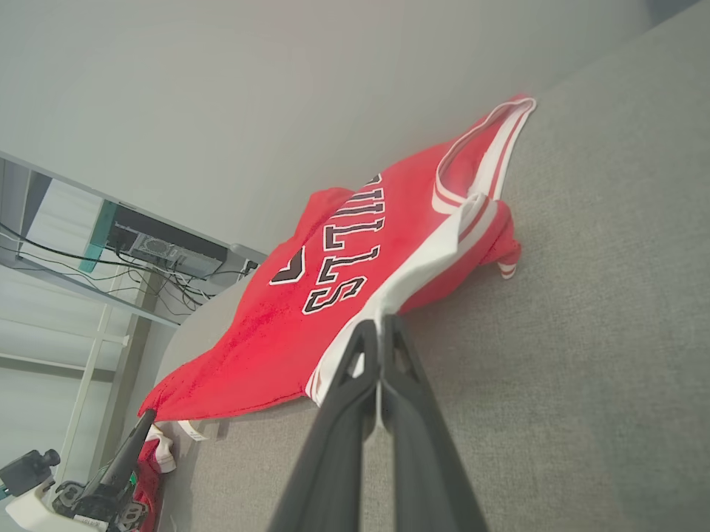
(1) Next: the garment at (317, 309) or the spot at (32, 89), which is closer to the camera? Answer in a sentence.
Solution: Between the spot at (32, 89) and the garment at (317, 309), the nearer to the camera turns out to be the garment at (317, 309).
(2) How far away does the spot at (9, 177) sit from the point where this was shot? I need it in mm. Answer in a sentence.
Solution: The z-distance from the camera to the spot at (9, 177) is 767 mm.
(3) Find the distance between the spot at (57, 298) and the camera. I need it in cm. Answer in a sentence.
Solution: Seen from the camera, the spot at (57, 298) lies at a depth of 168.3 cm.
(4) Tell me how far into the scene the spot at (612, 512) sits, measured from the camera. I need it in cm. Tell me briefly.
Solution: The spot at (612, 512) is at a depth of 14.2 cm.
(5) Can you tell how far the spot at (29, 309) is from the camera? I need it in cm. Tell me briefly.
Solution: The depth of the spot at (29, 309) is 163.0 cm.
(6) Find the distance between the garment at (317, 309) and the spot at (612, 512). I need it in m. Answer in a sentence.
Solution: A string stretched from the garment at (317, 309) to the spot at (612, 512) would measure 0.239 m.
